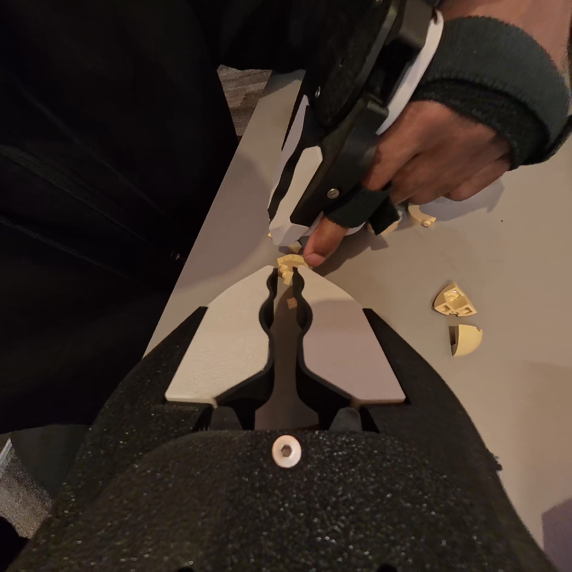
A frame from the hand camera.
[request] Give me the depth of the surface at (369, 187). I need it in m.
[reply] I'd estimate 0.120 meters.
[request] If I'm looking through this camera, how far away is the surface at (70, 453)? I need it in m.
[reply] 0.314 meters.
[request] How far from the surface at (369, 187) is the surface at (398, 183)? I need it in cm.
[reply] roughly 2.5 centimeters
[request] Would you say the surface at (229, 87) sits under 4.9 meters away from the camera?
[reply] yes
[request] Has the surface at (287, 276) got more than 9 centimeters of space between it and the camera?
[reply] yes
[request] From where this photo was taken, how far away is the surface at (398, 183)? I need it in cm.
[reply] About 13.2 centimeters from the camera.
